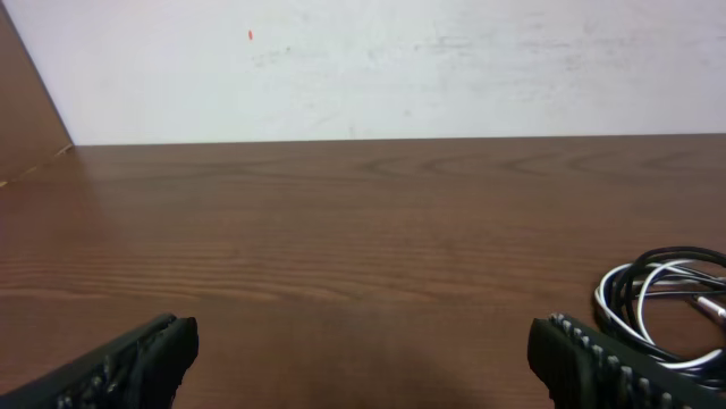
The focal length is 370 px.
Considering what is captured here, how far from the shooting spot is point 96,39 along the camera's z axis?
550mm

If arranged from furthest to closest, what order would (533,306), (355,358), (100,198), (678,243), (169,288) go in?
(100,198), (678,243), (169,288), (533,306), (355,358)

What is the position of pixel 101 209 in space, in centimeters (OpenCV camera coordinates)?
(-33.4, 0.6, 46.2)

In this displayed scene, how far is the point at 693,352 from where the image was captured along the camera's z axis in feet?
0.869

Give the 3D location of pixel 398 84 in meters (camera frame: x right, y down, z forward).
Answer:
(0.051, -0.186, 0.570)

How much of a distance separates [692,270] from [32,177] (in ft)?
2.665

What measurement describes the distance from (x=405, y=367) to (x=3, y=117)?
667 millimetres

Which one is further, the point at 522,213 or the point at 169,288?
the point at 522,213

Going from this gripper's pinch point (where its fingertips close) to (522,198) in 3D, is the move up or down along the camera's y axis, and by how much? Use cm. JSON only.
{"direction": "up", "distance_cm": 4.2}

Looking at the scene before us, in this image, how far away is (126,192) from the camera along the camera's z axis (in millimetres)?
497

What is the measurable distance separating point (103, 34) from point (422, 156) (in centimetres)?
51.2

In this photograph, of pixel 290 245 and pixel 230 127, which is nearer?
pixel 290 245

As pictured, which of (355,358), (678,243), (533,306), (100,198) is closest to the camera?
(355,358)

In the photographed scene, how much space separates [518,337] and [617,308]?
8.2 cm

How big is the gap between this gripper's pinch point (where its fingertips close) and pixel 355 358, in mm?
194

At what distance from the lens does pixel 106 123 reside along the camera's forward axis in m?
0.621

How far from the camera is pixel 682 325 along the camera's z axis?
28.5 cm

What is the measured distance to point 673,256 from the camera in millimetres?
316

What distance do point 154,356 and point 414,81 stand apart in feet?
1.810

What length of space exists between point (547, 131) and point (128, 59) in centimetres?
67.4

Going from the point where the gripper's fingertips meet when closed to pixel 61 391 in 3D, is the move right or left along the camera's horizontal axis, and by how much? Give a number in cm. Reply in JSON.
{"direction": "left", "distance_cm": 4.7}

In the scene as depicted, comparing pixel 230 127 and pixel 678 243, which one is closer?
pixel 678 243

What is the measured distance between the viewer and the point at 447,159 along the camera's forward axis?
54.4 cm

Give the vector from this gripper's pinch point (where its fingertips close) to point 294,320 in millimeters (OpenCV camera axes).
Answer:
(-58, 62, 208)

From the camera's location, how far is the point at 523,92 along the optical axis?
0.570 m

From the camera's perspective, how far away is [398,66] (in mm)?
556

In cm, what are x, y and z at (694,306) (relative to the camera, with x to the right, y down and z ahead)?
(27.1, 8.3, 30.1)
